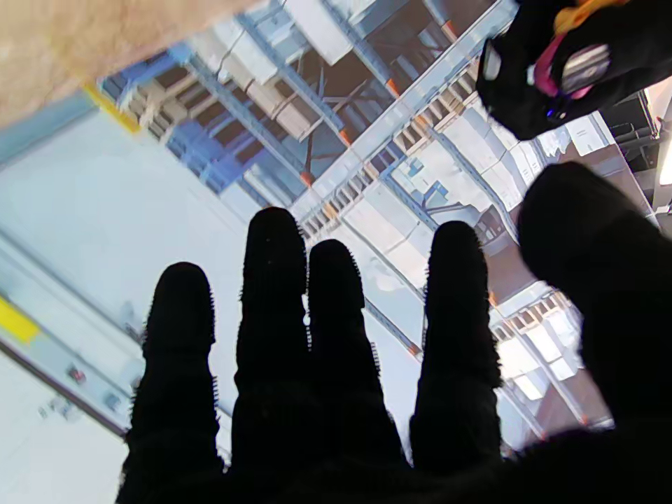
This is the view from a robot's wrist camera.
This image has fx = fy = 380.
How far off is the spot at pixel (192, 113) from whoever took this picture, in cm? 46.0
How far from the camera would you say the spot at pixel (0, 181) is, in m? 0.364
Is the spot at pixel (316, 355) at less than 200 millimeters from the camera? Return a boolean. True
